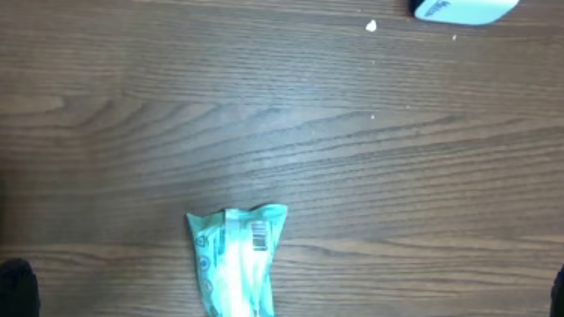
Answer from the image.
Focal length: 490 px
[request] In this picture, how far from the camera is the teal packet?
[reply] 40.2 centimetres
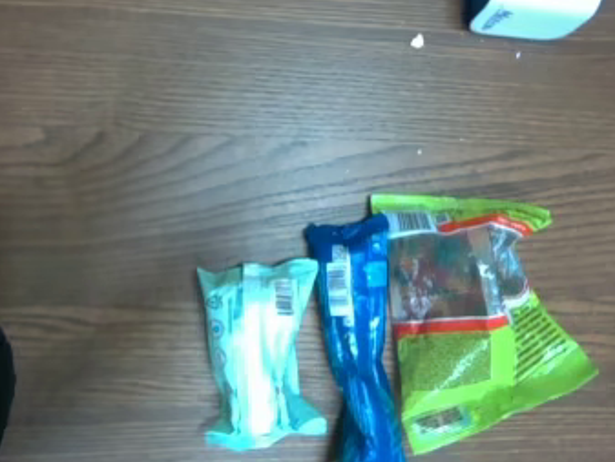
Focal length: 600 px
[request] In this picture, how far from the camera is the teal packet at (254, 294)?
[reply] 39.7 centimetres
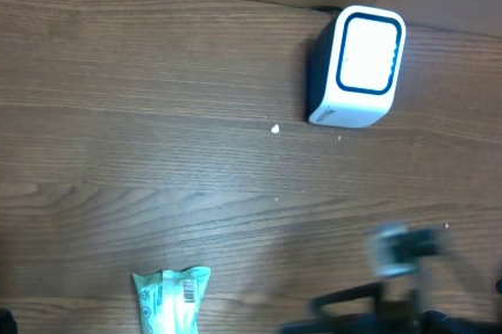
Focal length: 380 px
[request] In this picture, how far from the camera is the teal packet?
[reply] 40.2 centimetres
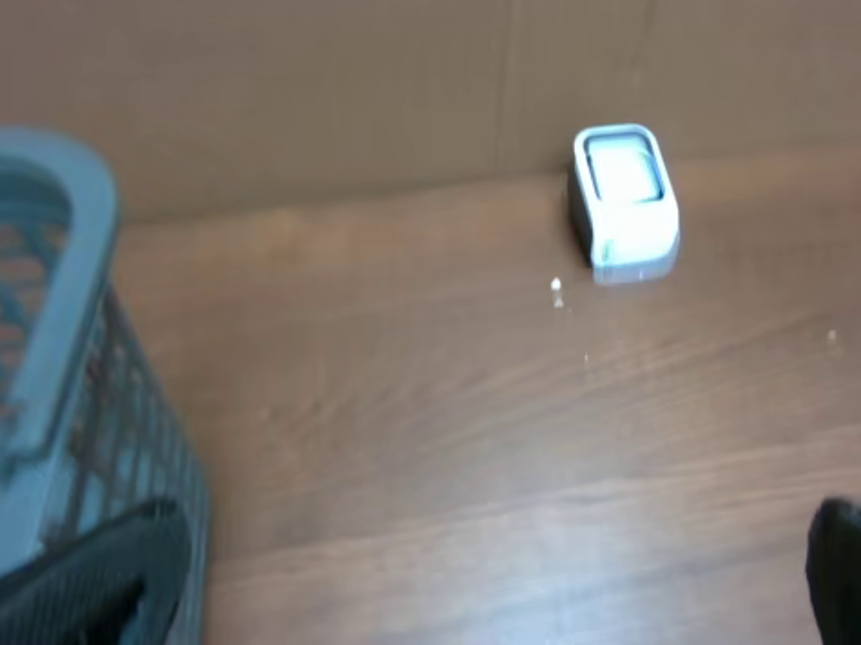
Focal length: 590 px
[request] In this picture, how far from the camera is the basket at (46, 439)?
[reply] 18.6 centimetres
